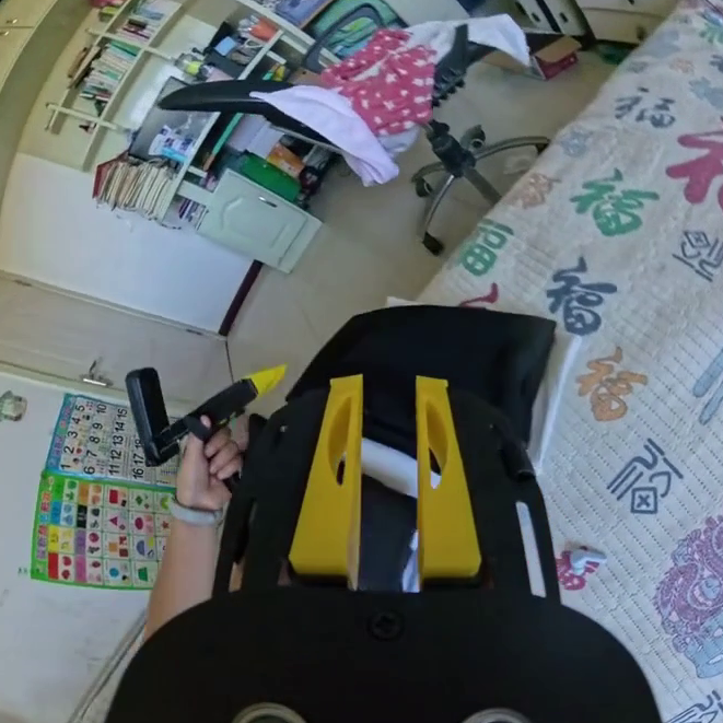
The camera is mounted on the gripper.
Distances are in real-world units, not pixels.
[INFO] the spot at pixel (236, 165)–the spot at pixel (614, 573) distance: 7 feet.
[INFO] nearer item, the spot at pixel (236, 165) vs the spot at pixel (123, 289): The spot at pixel (236, 165).
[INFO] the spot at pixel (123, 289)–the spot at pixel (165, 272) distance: 1 foot.
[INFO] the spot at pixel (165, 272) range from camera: 6 feet.
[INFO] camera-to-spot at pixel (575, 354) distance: 1 foot.
